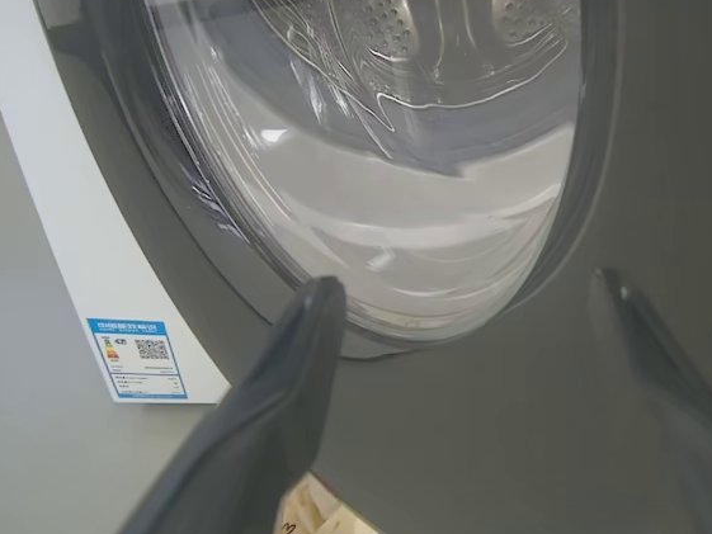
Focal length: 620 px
<question>Which is further off, point (20, 75) or point (104, 468)?</question>
<answer>point (104, 468)</answer>
<question>Camera distance of point (41, 61)? Roughly is fine.</question>
<answer>about 44 cm</answer>
<question>What's the range from the camera to point (121, 264)? Roughly is fine.</question>
<answer>about 54 cm</answer>
<question>Report the depth value at point (180, 376). Roughly is fine.</question>
<answer>about 62 cm</answer>
<question>Find the real distance, not the image one, between point (41, 61) and point (104, 468). Roughly is fine.</question>
<answer>about 36 cm</answer>
<question>Depth of point (331, 518) from the viewer? Roughly is fine.</question>
<answer>about 51 cm</answer>
